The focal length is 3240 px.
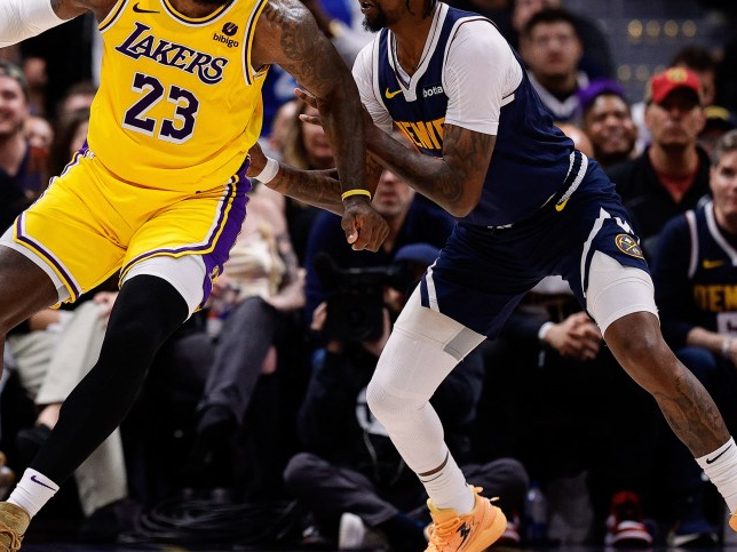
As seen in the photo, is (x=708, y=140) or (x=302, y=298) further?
(x=708, y=140)

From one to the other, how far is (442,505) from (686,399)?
1.27 meters

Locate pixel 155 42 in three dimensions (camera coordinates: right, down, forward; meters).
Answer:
(-0.68, -0.75, 10.34)

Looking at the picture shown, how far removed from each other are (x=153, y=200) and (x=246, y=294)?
4904 millimetres

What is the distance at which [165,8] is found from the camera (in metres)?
10.3

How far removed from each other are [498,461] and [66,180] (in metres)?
4.03

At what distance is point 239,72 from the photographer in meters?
10.5

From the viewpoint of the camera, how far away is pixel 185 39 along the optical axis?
10.3 metres

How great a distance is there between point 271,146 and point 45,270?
7360 millimetres

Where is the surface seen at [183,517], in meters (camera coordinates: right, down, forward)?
(-0.81, 1.06, 14.19)

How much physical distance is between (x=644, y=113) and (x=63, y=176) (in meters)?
6.67

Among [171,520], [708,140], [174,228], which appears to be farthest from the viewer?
[708,140]

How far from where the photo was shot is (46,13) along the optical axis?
10.6 metres

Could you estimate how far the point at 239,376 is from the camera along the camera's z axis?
46.6ft

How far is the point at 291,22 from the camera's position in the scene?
1039 cm

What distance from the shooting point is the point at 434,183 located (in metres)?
10.3

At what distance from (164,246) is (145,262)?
0.12 metres

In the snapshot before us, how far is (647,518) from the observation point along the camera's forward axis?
15445 mm

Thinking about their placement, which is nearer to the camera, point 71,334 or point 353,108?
point 353,108

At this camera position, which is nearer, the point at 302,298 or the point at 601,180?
the point at 601,180

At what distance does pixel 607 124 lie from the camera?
1700 cm

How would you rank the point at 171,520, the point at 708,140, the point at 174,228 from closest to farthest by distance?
the point at 174,228 → the point at 171,520 → the point at 708,140

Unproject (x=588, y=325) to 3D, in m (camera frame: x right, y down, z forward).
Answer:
(0.99, 0.22, 14.60)
